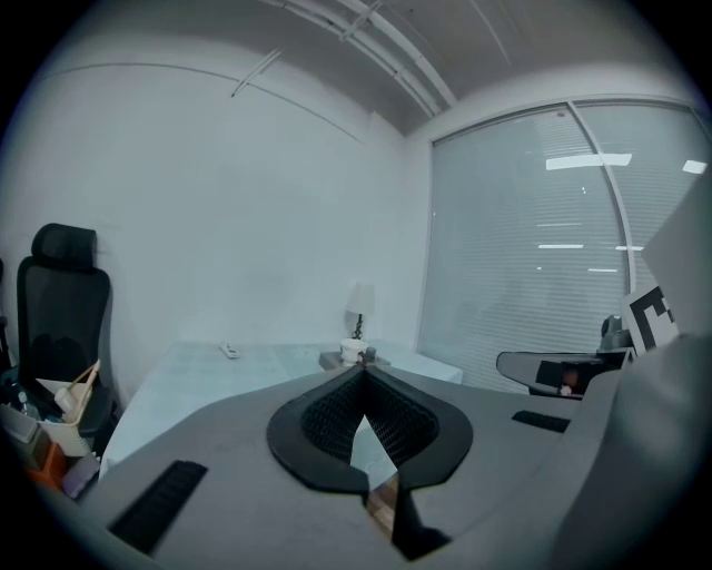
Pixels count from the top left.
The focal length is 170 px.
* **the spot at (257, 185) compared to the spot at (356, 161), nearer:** The spot at (257, 185).
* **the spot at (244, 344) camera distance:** 643 mm.
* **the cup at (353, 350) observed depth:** 560 mm.
